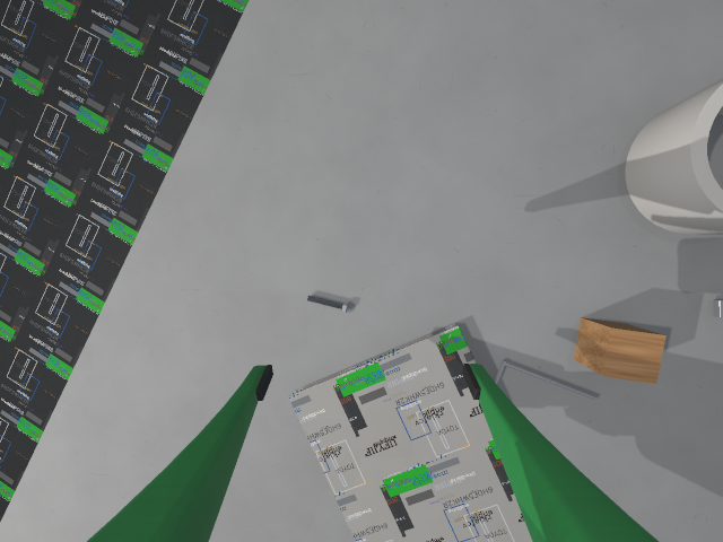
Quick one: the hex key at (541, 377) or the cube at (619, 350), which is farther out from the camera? hex key
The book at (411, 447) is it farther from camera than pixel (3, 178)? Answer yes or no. no
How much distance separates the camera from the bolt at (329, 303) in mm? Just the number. 239
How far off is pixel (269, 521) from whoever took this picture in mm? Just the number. 261
